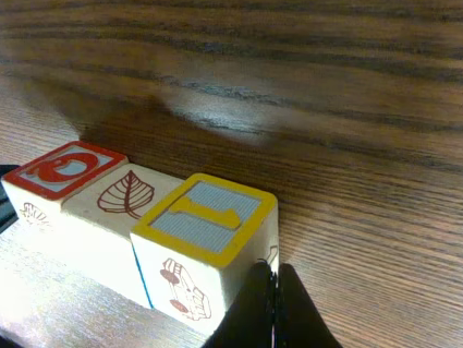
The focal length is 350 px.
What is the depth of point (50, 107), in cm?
13.8
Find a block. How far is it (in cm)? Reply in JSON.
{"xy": [205, 234], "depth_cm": 8.8}
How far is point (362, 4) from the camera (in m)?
0.07
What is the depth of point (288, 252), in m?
0.11
